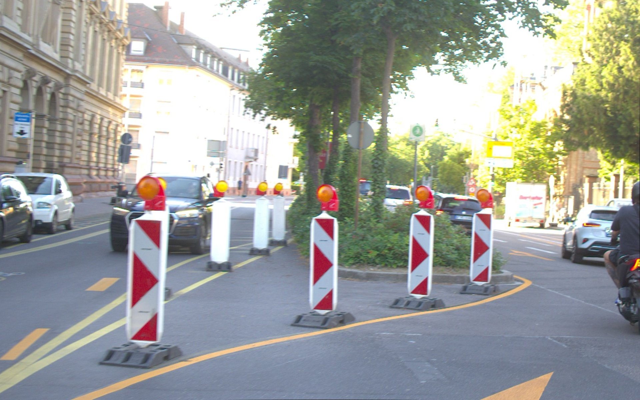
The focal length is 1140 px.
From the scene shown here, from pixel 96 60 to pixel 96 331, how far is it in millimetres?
50218

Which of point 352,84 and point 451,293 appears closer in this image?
point 451,293

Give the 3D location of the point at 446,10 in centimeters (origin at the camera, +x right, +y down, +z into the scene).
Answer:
(221, -316, 1958)

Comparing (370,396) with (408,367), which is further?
(408,367)

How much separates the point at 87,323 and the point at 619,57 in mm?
48727

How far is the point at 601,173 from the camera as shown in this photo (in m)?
69.8

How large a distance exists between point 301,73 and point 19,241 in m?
10.8

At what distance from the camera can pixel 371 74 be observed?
31624mm

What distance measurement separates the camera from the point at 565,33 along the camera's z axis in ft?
69.7

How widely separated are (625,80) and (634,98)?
118 centimetres

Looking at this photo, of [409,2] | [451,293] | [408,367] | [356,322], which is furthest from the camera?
[409,2]

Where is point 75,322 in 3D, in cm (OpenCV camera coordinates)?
(-248, 128, 1166)

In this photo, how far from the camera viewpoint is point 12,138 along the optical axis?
38224mm

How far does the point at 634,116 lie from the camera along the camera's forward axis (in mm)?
54784

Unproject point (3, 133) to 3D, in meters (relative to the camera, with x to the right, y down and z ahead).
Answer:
(-10.00, -1.97, 36.34)

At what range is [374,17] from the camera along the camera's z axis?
22.5 metres

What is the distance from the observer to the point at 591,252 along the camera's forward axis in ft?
89.4

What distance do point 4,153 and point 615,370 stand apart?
29.8 metres

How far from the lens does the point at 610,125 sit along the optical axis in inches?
2260

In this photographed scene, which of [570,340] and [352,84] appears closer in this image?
[570,340]

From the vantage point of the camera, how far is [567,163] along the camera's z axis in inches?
2920

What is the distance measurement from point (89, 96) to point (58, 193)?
23710 millimetres

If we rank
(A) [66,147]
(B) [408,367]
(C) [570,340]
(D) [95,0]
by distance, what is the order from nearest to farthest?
(B) [408,367]
(C) [570,340]
(A) [66,147]
(D) [95,0]
